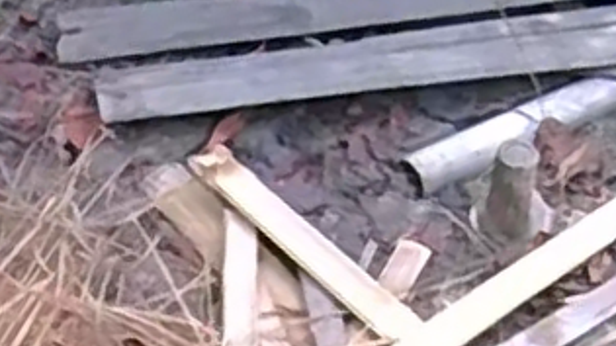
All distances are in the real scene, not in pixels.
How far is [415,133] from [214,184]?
241 millimetres

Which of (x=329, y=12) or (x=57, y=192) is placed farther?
(x=329, y=12)

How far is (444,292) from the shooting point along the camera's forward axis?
3.300 feet

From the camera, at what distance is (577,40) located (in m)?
1.212

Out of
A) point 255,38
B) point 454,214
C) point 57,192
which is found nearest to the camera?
point 57,192

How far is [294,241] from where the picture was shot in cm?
100.6

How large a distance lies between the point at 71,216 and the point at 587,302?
44.7cm

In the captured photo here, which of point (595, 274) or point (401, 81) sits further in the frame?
point (401, 81)

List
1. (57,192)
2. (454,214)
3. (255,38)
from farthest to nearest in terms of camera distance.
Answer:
(255,38)
(454,214)
(57,192)

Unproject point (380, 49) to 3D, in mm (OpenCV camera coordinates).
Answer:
(75, -128, 1200)

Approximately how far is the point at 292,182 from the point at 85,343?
0.952 ft

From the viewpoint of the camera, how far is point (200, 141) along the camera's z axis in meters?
1.149

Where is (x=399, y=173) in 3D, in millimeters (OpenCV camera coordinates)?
(91, 0, 1133)

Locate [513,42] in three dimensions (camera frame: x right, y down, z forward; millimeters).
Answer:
(214, -137, 1199)

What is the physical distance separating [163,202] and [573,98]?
438 mm

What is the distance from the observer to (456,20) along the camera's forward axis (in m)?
1.230

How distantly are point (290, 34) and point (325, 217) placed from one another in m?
0.242

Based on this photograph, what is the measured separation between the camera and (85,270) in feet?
3.160

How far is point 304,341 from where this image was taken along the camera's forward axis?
94.1cm

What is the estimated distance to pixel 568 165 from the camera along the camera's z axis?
3.734ft

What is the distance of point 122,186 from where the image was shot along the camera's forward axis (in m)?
1.064

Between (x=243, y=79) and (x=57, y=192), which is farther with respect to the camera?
(x=243, y=79)

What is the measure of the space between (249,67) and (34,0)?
0.282m
